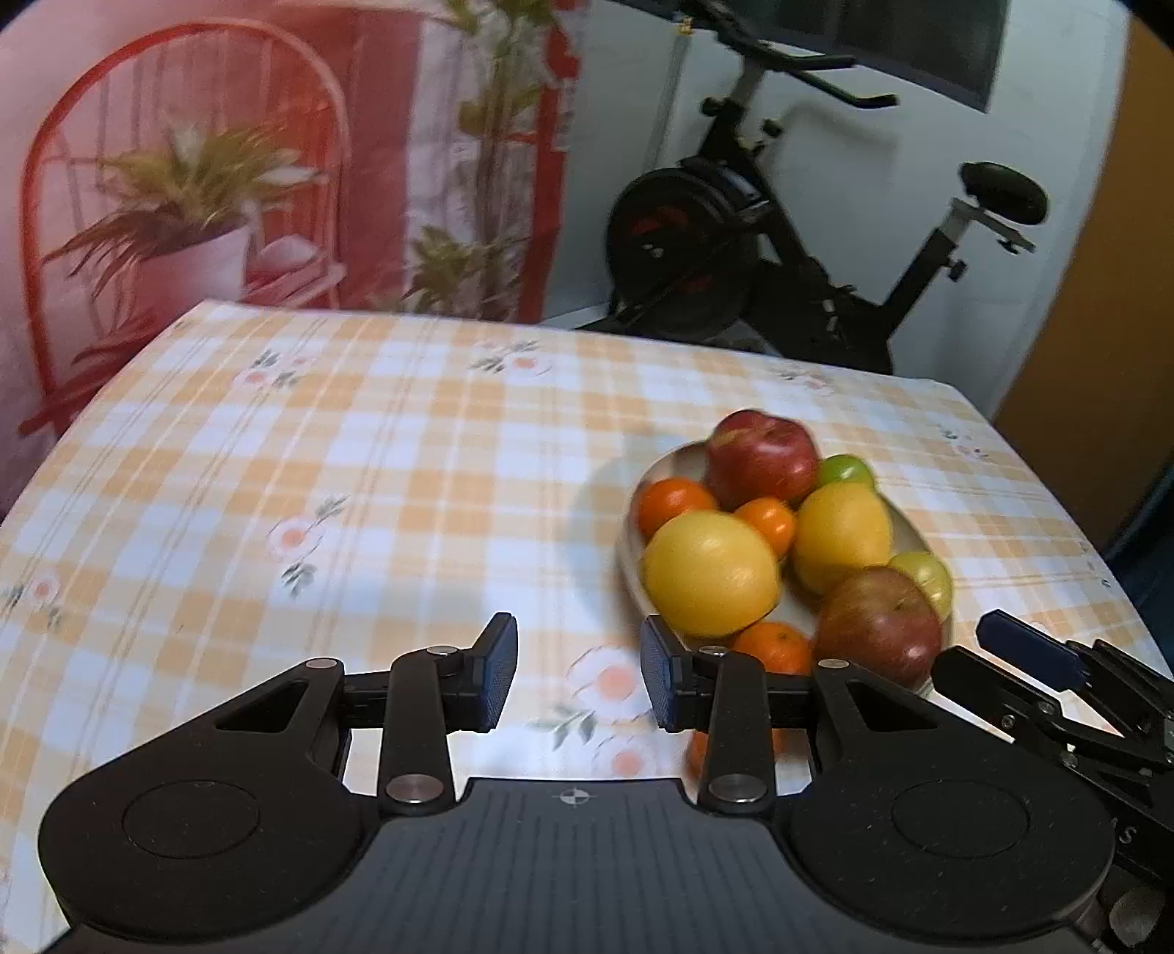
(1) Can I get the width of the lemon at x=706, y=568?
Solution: 2.2 inches
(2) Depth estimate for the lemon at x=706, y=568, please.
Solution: 8.7 inches
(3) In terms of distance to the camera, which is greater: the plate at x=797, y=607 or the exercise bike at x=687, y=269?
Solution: The exercise bike
